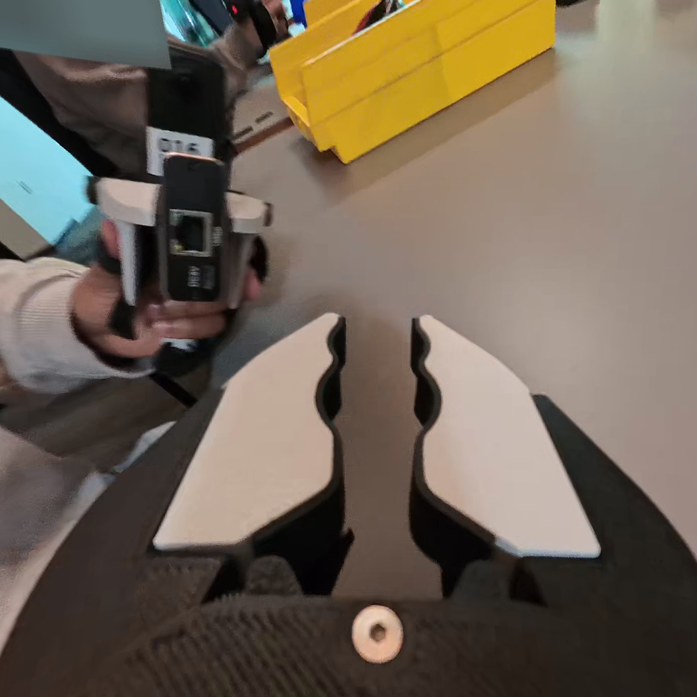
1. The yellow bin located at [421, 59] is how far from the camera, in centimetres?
40.9 centimetres
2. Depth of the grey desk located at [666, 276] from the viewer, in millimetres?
199 millimetres
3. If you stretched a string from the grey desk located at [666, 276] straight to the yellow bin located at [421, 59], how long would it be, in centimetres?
33.7 centimetres
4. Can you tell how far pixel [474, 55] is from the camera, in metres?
0.421 metres
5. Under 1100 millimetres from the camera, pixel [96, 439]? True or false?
false
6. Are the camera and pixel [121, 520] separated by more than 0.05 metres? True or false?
true
